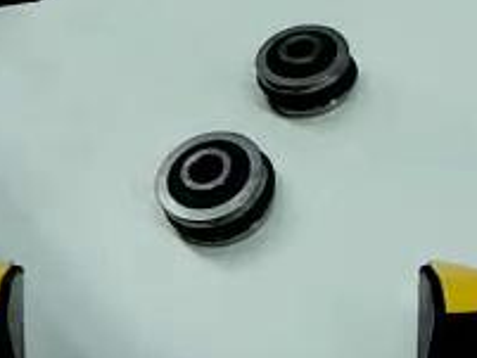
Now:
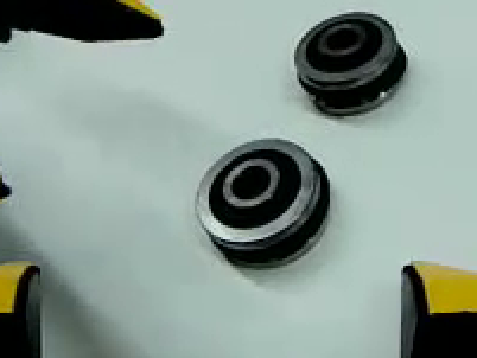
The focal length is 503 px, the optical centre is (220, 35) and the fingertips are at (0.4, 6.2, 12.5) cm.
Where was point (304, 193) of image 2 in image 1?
[252, 182]
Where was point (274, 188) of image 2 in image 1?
[226, 175]
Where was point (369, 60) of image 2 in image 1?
[322, 70]
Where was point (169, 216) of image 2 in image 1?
[129, 191]
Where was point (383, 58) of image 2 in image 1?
[335, 69]
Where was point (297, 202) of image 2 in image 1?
[245, 189]
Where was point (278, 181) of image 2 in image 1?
[230, 169]
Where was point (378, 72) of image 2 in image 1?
[330, 81]
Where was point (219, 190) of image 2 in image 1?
[177, 173]
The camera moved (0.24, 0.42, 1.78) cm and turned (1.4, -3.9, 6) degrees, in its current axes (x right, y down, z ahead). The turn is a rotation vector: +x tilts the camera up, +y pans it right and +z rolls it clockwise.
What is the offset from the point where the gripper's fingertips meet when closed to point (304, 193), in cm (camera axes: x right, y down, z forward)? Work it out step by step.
In image 1: (252, 182)
Lens distortion: small
Without the rotation = (252, 182) rotated by (-1.4, 3.9, -6) degrees = (303, 191)
Parallax in y = 191 − 193 = -2 px, too small to triangulate
Estimated depth ≈ 14.4 cm
Right of the camera ≈ 2.5 cm
Down from the camera ≈ 4.7 cm
From the fingertips = (right, down, depth) − fingertips = (2.5, 4.7, 14.4) − (0.4, 6.2, 12.5) = (2.1, -1.5, 1.9) cm
Between the fingers? no
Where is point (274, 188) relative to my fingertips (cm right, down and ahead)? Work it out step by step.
In image 1: (226, 175)
Lens distortion: small
Without the rotation = (226, 175) rotated by (-1.4, 3.9, -6) degrees = (276, 186)
Parallax in x = 276 − 274 = 2 px, too small to triangulate
Estimated depth ≈ 14.7 cm
Right of the camera = (x − centre x) × depth / focal length = (274 − 220) × 14.7 / 503 = 1.6 cm
Down from the camera = (y − centre y) × depth / focal length = (188 − 35) × 14.7 / 503 = 4.5 cm
From the fingertips = (right, down, depth) − fingertips = (1.6, 4.5, 14.7) − (0.4, 6.2, 12.5) = (1.2, -1.7, 2.2) cm
Between the fingers? no
